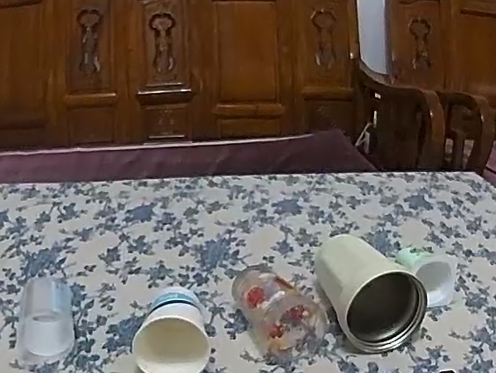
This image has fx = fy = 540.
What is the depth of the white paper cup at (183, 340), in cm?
48.4
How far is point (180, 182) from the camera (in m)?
0.950
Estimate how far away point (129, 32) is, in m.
1.516
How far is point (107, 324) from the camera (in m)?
0.573
